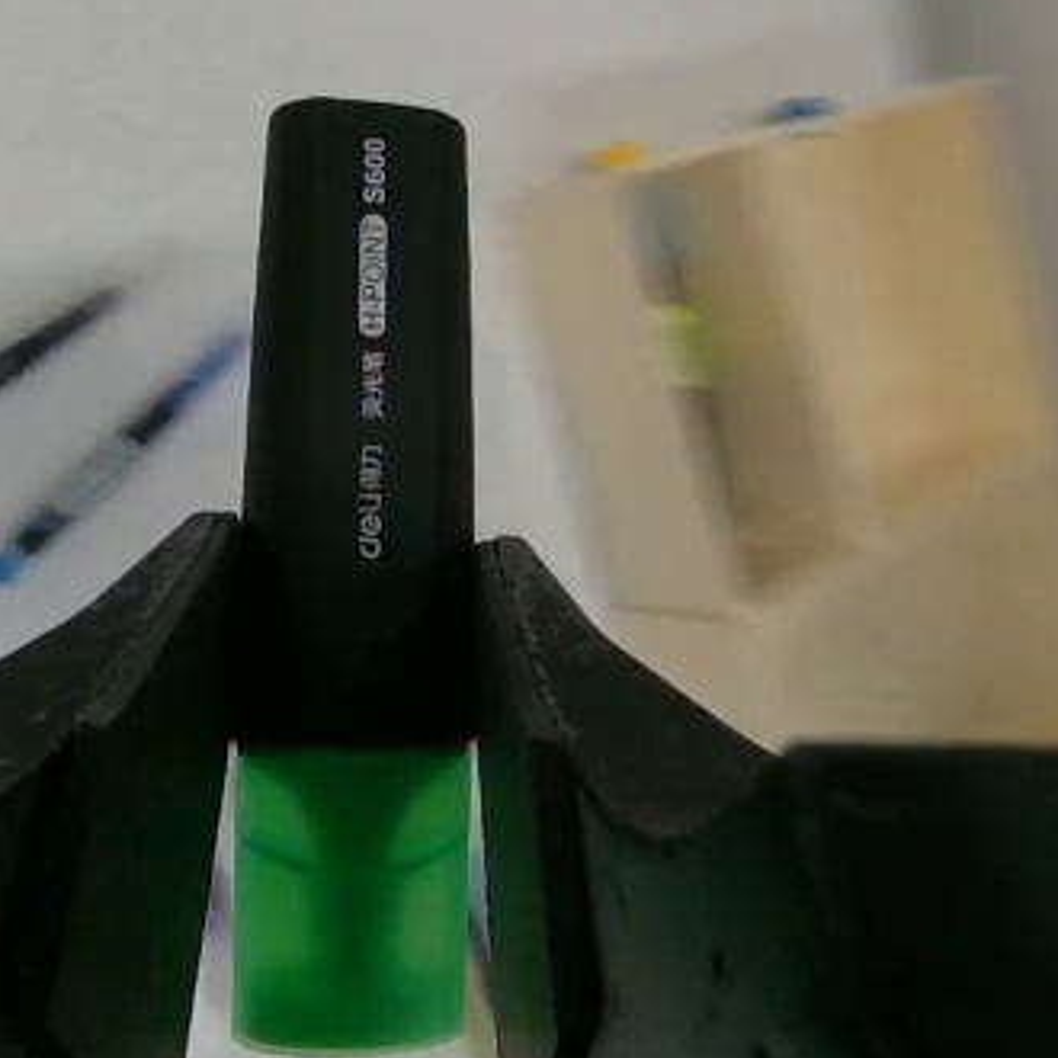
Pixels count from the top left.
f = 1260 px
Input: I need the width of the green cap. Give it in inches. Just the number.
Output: 1.0
